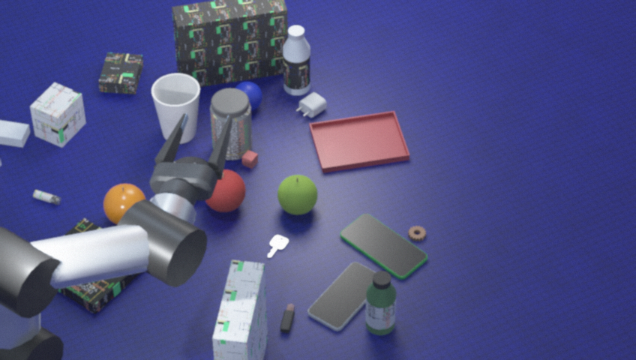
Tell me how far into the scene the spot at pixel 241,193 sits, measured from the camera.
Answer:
Around 2.95 m.
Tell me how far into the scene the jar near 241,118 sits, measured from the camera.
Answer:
Looks like 3.00 m.
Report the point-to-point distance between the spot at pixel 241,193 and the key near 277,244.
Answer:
0.11 m
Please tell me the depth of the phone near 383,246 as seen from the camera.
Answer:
That's 2.91 m.
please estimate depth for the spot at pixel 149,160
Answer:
3.07 m.
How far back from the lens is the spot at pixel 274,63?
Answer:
The camera is 3.21 m from the spot at pixel 274,63.
